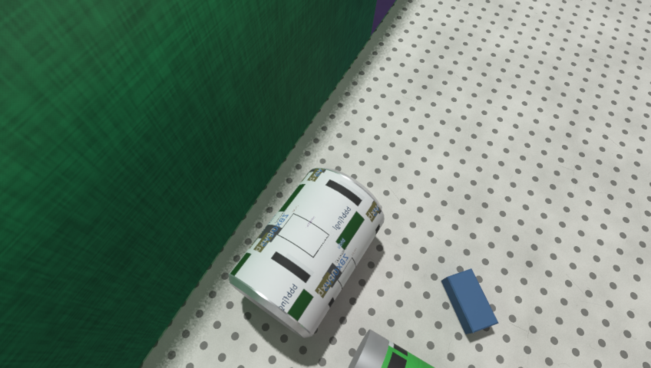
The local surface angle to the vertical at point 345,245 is 48 degrees.
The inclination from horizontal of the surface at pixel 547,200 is 0 degrees.
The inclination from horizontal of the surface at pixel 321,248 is 20 degrees.
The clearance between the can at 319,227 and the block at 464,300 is 2.6 inches.
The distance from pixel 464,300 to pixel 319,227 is 5.3 inches.
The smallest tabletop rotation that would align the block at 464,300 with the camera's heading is 22 degrees.
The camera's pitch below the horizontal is 64 degrees.
